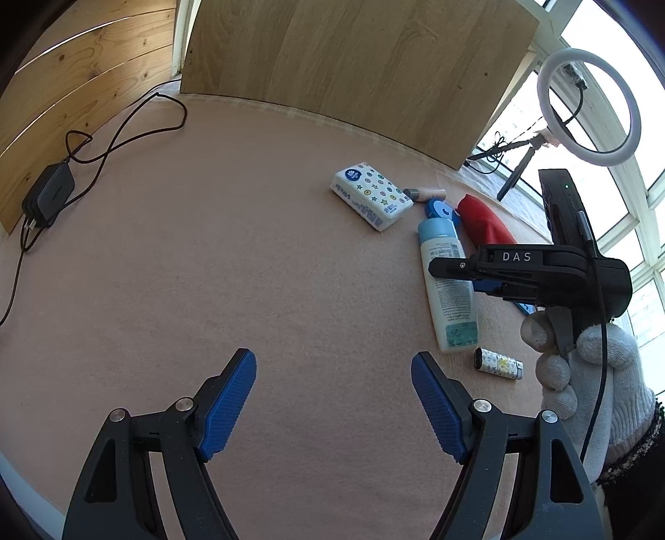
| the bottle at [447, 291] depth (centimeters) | 21.8 |
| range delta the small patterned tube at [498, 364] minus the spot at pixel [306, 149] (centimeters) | -8.2 |
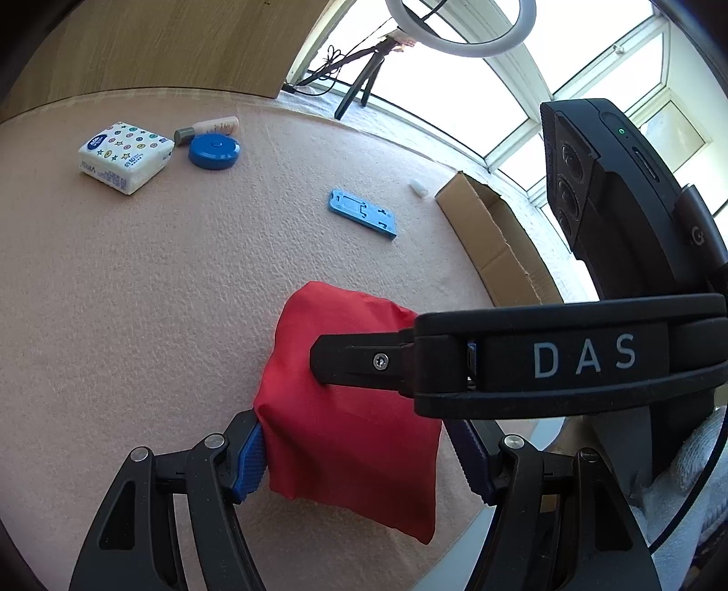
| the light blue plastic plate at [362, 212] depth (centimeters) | 26.9 |
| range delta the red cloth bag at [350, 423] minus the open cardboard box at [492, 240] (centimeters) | -24.3 |
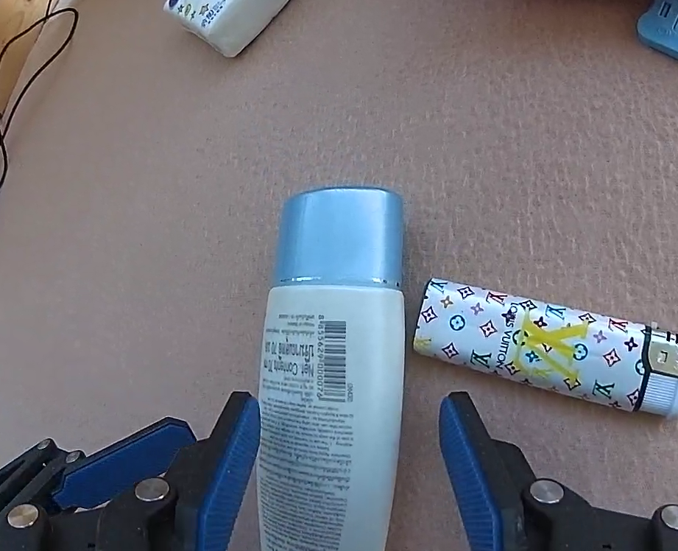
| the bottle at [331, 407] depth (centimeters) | 11.5 |
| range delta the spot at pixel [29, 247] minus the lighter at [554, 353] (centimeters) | 18.1 |
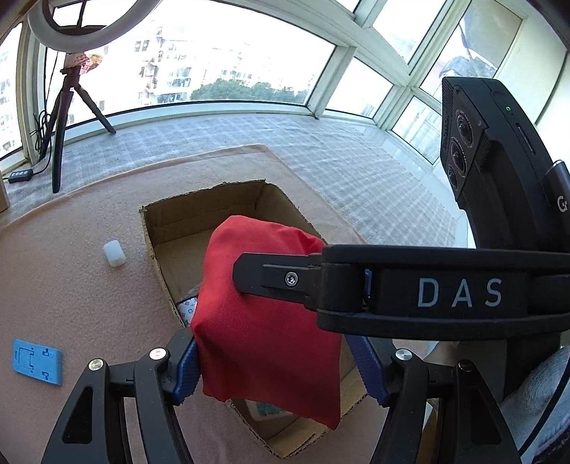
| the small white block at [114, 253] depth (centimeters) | 20.1 |
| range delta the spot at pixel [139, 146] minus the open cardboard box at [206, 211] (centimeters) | 8.8 |
